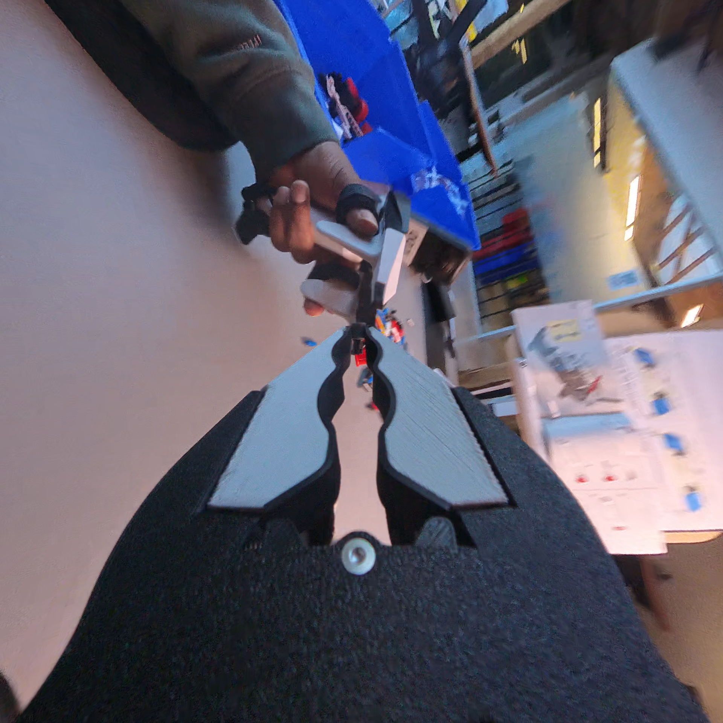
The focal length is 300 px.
Using depth, how far is the point at column 131, row 101 from the point at column 457, row 24?
=> Roughly 370.5 centimeters.
Checking: how far is the point at column 457, row 24 from my camera right now?
=> Roughly 258.4 centimeters.
Tell me: the point at column 131, row 101 or the point at column 609, row 115, which is nearer the camera?
=> The point at column 131, row 101.
Check whether the point at column 565, row 506 lies at a greater depth than the point at column 162, row 212.
=> No.
